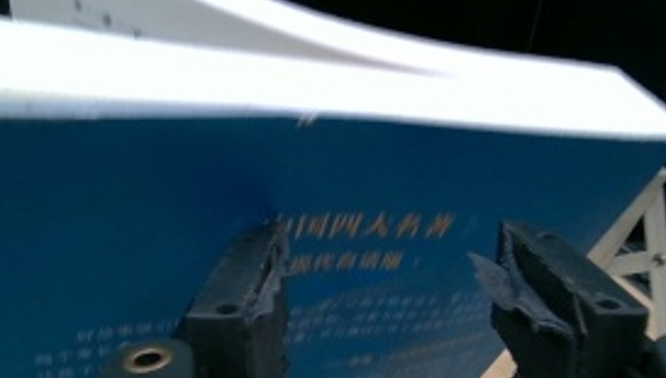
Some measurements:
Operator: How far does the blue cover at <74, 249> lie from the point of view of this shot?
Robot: Around 103 mm
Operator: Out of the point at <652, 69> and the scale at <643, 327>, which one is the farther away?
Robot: No scale visible
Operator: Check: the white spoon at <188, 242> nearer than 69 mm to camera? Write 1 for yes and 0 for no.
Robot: Not in this picture
